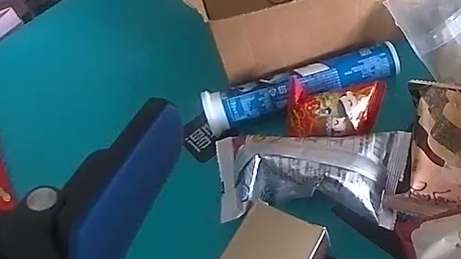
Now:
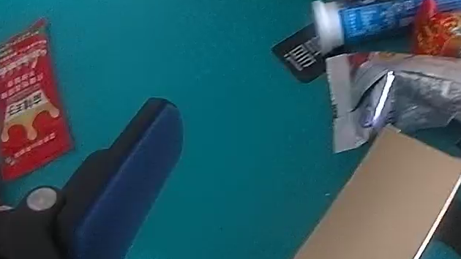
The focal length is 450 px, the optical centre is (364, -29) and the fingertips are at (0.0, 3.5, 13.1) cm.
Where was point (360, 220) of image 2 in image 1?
out of view
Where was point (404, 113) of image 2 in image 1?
[278, 186]
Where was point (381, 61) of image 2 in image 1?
[253, 144]
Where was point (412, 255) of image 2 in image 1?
out of view
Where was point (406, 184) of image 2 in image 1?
[273, 247]
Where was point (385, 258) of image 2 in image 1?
out of view
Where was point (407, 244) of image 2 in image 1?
out of view
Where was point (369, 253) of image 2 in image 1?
out of view
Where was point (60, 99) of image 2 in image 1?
[10, 186]
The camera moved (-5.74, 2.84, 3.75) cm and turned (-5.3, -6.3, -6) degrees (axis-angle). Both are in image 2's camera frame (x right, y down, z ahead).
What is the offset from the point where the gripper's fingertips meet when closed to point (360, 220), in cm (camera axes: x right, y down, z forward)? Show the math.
Same point in image 1: out of view, so can't triangulate
Depth by eye ≈ 17.0 cm
Right of the camera ≈ -0.2 cm
Down from the camera ≈ 10.5 cm
Offset = (right, down, depth) − fingertips = (-0.2, 10.5, 17.0) − (0.0, 3.5, 13.1) = (-0.2, 7.0, 3.9) cm
Would closing now pinch that exact spot? no
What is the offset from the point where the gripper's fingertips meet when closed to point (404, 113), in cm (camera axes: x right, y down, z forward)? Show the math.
Same point in image 1: (278, 186)
Lens distortion: too large to triangulate
Depth by eye ≈ 22.3 cm
Right of the camera ≈ 2.1 cm
Down from the camera ≈ 7.3 cm
Offset = (right, down, depth) − fingertips = (2.1, 7.3, 22.3) − (0.0, 3.5, 13.1) = (2.1, 3.8, 9.2) cm
Would closing now pinch that exact spot? no
